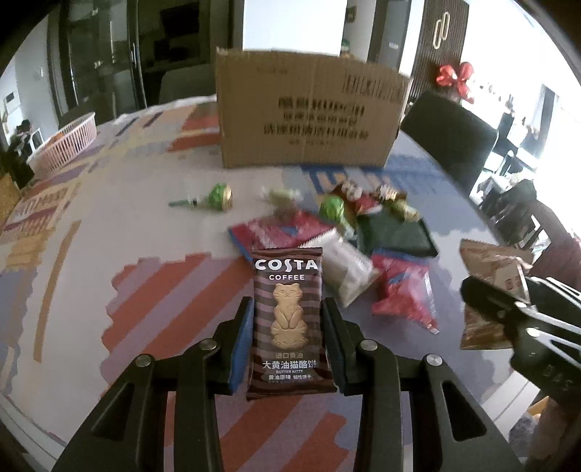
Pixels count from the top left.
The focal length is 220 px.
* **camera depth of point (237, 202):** 23.2 centimeters.
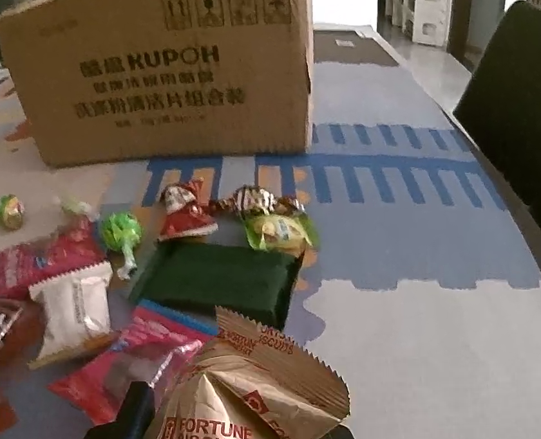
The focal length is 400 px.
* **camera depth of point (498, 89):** 66.1 centimeters.
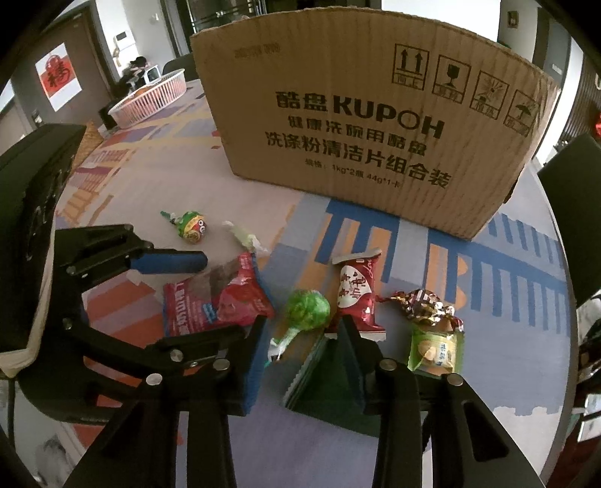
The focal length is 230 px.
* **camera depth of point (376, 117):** 10.9 centimeters.
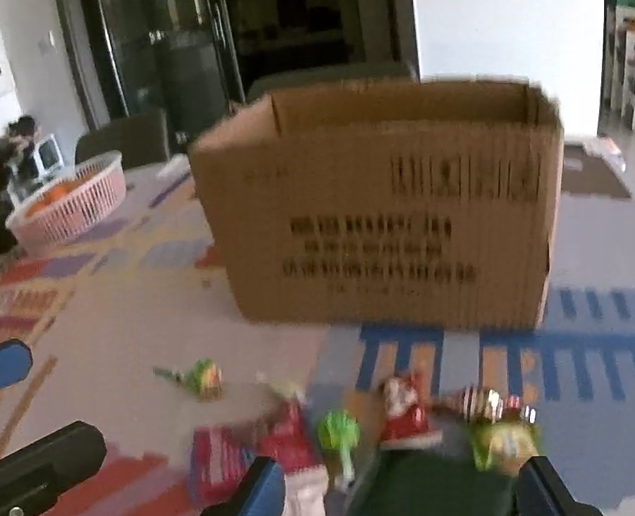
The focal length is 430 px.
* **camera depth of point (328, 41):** 303.1 centimeters.
